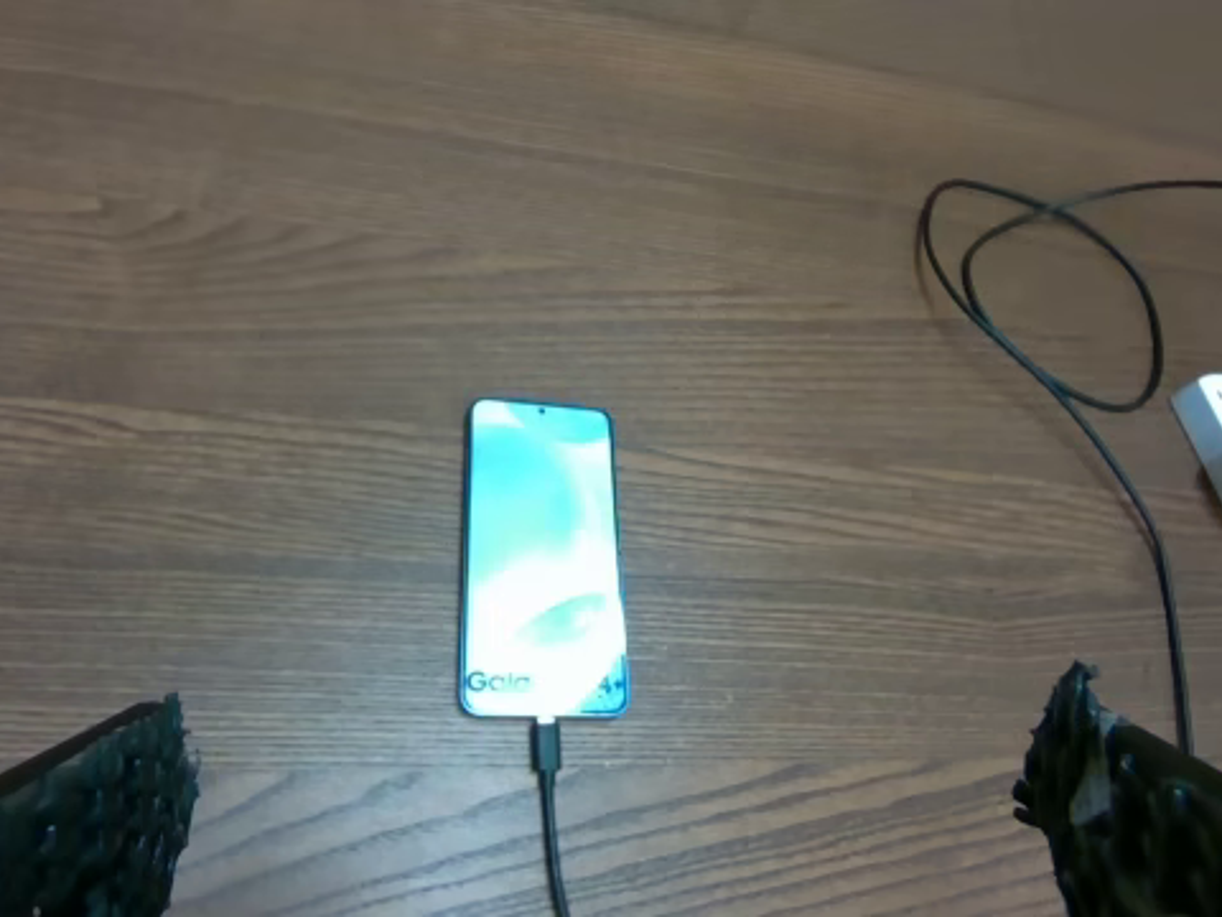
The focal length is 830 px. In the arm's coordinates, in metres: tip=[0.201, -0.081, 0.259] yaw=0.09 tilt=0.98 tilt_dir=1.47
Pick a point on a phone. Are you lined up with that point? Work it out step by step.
Phone: at (543, 597)
Spot straight below the gripper: (387, 861)
Offset right in the image ~ 0.056 m
Offset up in the image ~ 0.112 m
Image right, in the arm's axes = (cos(yaw), sin(yaw)) = (cos(0.09), sin(0.09)) = (0.996, 0.090)
Image up, in the arm's axes = (-sin(yaw), cos(yaw)) = (-0.090, 0.996)
Move = offset right * image right + offset up * image up = 0.056 * (0.996, 0.090) + 0.112 * (-0.090, 0.996) = (0.046, 0.117) m
Target = tip + move = (0.201, -0.081) + (0.046, 0.117) = (0.247, 0.036) m
Distance to move = sqrt(0.046**2 + 0.117**2) = 0.126 m
Lined up (within 0.02 m)? 0.126 >= 0.02, so no
